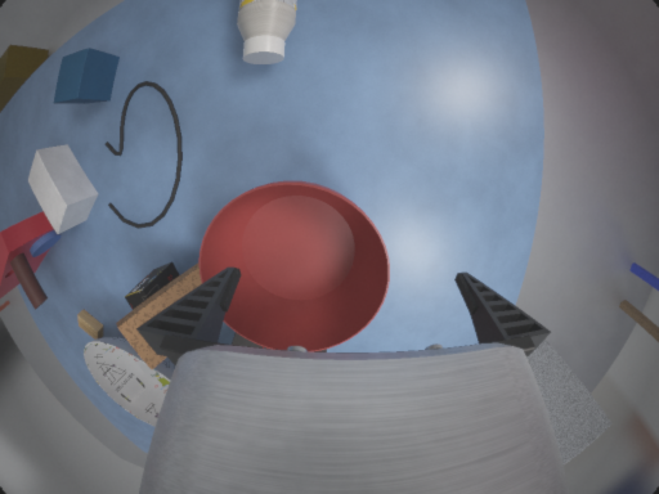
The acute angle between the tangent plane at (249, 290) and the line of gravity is 30°.
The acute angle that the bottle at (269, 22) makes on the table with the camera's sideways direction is 88°.
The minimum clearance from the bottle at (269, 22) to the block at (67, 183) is 20.8 cm.
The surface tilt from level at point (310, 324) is 71°.
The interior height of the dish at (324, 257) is 5.2 cm.
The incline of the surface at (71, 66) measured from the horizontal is 0°.
